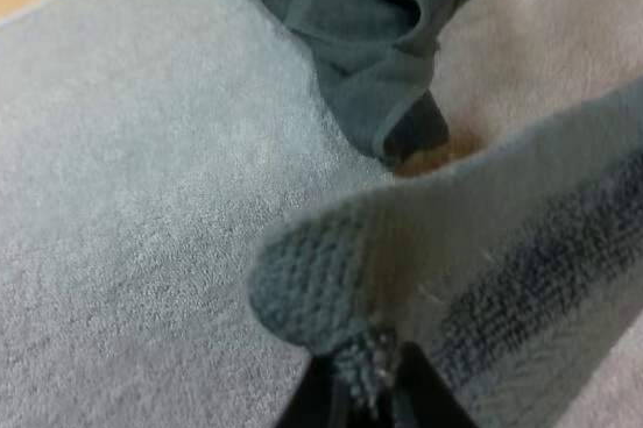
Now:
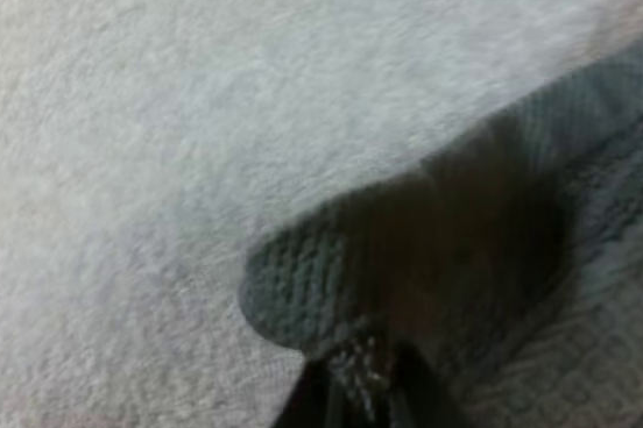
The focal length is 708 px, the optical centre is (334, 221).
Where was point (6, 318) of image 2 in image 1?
out of view
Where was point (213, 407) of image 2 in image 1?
out of view
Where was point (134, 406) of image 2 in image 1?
out of view
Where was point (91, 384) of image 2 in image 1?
out of view
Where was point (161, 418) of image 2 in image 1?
out of view
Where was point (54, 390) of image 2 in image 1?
out of view
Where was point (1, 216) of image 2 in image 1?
out of view
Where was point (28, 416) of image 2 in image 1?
out of view
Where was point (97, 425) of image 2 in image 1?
out of view
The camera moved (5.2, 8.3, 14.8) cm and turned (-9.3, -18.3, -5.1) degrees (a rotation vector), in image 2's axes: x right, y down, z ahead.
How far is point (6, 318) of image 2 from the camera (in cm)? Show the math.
Match in image 1: out of view, so can't triangulate
Depth by eye ≈ 25.8 cm
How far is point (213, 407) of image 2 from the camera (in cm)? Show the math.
Match in image 1: out of view, so can't triangulate
Depth by eye ≈ 24.0 cm
